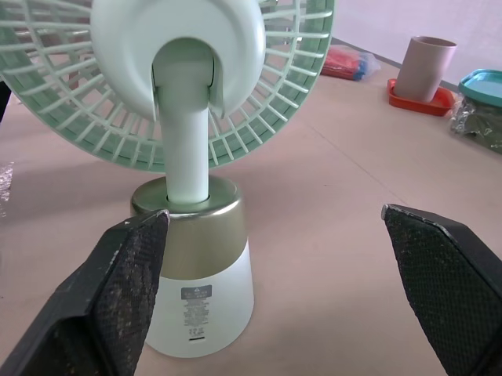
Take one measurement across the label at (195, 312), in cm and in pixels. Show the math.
True size ≈ 1.3 cm
Edge pixels: (184, 312), (209, 312)
Apparent size = 209 - 184 = 25 px
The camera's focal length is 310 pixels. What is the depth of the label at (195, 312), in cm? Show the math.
Depth = focal length * true size / apparent size = 310 * 1.3 / 25 = 16.1 cm
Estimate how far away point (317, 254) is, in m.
0.248
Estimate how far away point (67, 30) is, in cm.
11.7
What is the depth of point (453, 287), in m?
0.067
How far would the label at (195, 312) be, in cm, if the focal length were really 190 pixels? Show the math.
Depth = focal length * true size / apparent size = 190 * 1.3 / 25 = 9.9 cm
